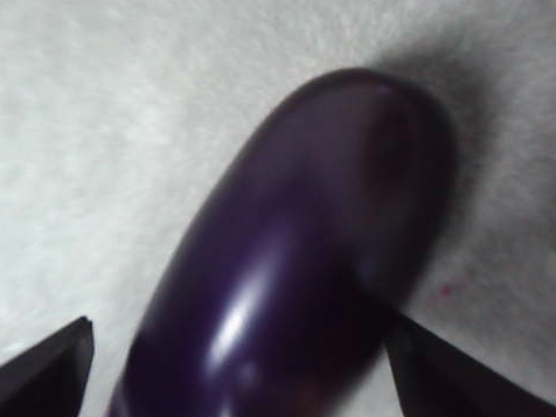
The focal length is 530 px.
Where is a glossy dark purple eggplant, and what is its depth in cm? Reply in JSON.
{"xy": [287, 300], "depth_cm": 9.7}
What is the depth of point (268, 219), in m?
0.10
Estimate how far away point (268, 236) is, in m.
0.10
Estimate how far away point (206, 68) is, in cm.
14.1
